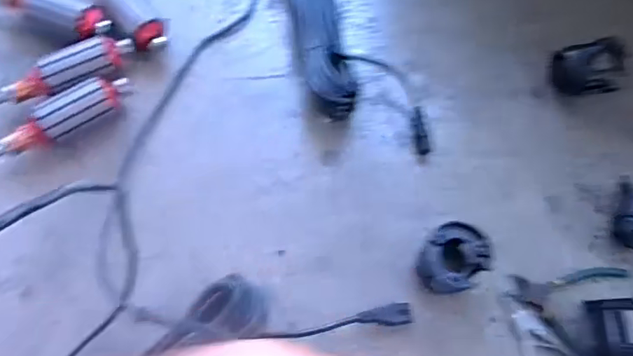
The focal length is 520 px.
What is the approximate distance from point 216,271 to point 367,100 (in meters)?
0.298

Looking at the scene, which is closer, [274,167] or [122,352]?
[122,352]

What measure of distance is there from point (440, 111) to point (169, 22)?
40.0cm

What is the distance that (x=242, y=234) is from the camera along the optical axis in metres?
0.635

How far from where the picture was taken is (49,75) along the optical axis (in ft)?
2.121

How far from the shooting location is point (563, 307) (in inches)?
24.47

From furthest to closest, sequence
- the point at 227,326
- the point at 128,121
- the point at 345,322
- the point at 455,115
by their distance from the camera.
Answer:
the point at 455,115
the point at 128,121
the point at 345,322
the point at 227,326

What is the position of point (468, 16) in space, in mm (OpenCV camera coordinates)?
(229, -243, 782)

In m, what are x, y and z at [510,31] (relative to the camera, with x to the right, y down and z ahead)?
(0.293, -0.221, 0.780)

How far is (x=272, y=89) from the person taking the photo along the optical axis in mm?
685

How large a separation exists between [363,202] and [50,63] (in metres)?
0.428

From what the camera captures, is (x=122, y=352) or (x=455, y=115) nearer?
(x=122, y=352)

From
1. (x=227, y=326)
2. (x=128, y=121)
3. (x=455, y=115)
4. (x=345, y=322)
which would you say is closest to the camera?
(x=227, y=326)

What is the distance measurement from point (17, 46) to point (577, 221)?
0.766 meters

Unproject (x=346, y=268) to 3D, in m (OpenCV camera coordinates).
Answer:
(0.035, 0.108, 0.615)

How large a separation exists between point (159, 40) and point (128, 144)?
146 millimetres

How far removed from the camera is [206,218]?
0.639 metres

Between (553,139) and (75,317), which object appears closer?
(75,317)

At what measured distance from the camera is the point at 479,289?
2.056 feet

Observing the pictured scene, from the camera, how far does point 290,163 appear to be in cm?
66.1

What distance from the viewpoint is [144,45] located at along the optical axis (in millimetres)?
673

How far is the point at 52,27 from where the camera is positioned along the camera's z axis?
67.3 centimetres

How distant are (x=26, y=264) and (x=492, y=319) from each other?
547 mm
